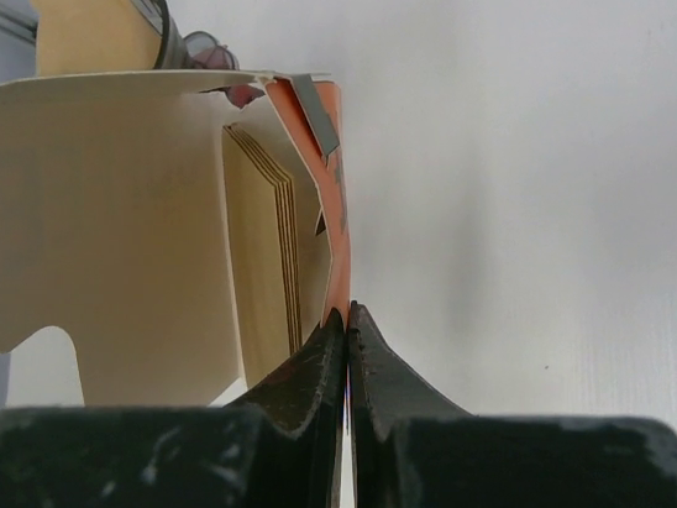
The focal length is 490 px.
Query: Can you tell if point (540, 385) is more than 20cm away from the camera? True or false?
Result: true
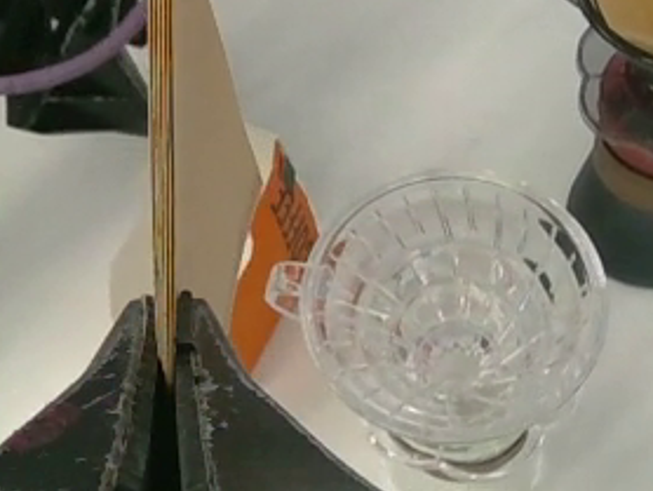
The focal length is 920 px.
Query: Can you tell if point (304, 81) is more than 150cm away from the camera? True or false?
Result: false
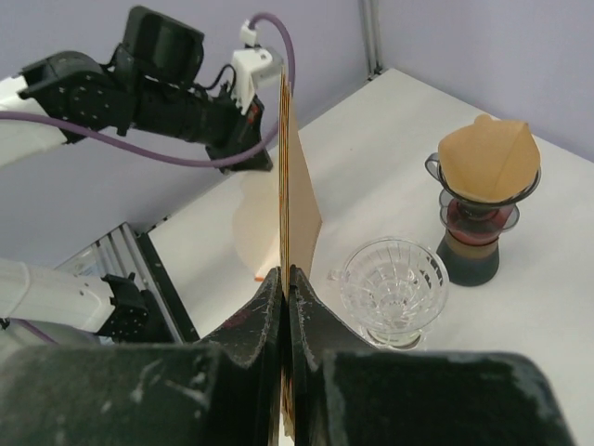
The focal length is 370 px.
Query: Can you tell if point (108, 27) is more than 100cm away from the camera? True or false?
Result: false
